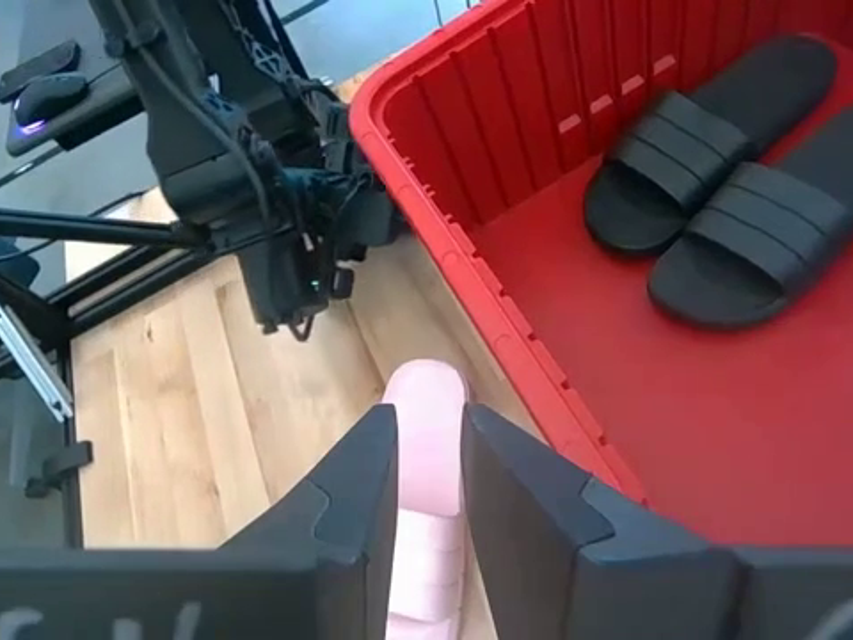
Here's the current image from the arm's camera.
The strap at [683, 148] appears at a camera distance of 0.468 m.
Measured across, the strap at [683, 148] comes to 0.084 m.
